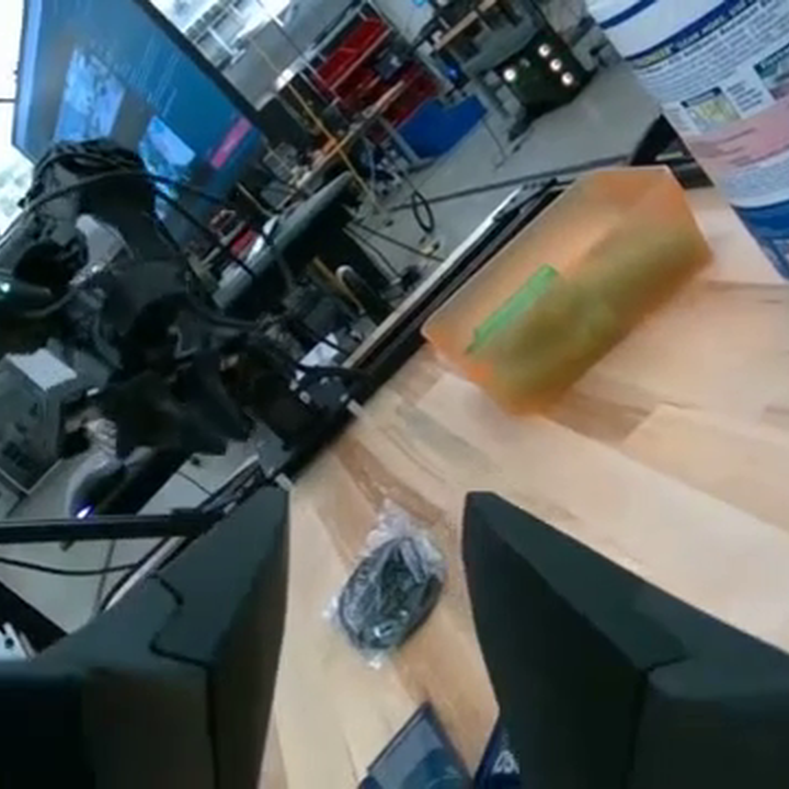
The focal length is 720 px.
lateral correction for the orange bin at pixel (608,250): Right
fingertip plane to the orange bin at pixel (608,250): 14.5 inches
